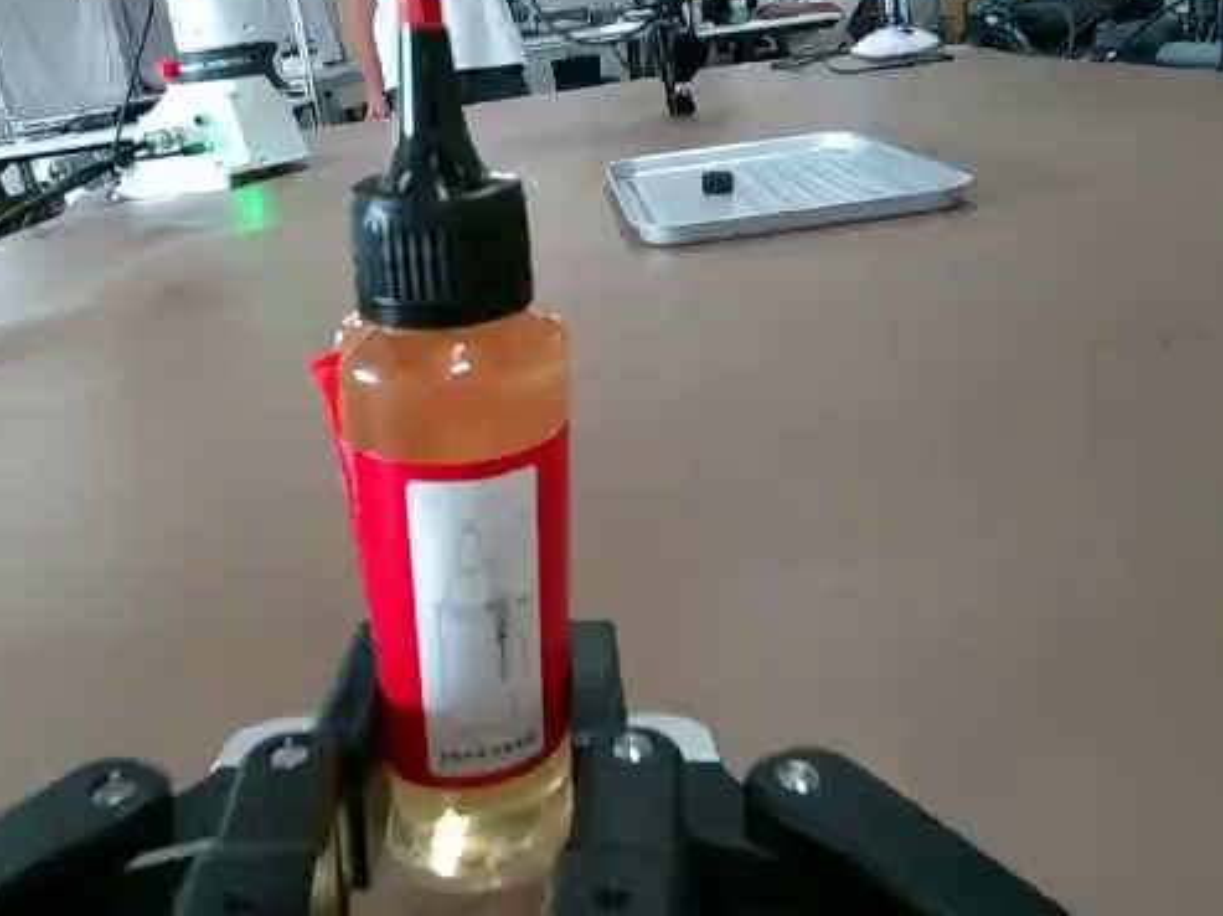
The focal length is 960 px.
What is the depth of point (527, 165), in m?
0.921
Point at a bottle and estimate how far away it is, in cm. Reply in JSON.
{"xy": [450, 371], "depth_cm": 11.2}
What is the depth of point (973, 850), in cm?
8.9
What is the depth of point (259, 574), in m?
0.261
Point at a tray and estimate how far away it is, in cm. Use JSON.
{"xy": [802, 182], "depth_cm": 64.9}
